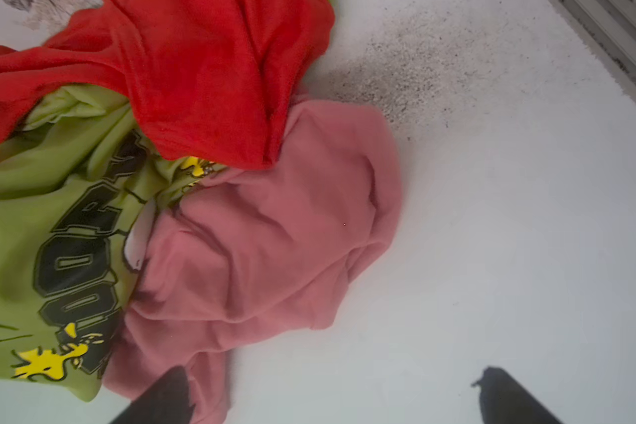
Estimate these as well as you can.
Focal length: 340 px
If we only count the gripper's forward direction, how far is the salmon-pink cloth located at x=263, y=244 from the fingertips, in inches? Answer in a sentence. The gripper's remaining advance to be level with the salmon-pink cloth located at x=263, y=244 is 5.2in.
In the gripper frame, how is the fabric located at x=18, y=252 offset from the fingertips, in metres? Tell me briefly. Move the gripper 0.167m left, 0.020m down and 0.087m forward.
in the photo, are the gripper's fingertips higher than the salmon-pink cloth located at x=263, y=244 No.
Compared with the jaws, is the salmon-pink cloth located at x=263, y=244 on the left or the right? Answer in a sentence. Horizontally, the salmon-pink cloth located at x=263, y=244 is offset from the gripper to the left.
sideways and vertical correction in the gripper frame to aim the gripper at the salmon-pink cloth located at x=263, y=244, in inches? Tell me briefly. It's 1.8in left and 1.9in down in the gripper's frame.
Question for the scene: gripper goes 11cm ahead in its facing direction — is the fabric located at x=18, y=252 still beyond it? No
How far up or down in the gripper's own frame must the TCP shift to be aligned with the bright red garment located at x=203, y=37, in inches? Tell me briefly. It's 2.9in up in the gripper's frame.
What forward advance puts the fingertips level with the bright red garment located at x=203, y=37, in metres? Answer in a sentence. In the pointing direction, the distance still to close between the jaws and the bright red garment located at x=203, y=37 is 0.189m.
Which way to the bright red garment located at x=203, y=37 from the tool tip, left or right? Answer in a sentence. In this image, the bright red garment located at x=203, y=37 sits on the gripper's left.
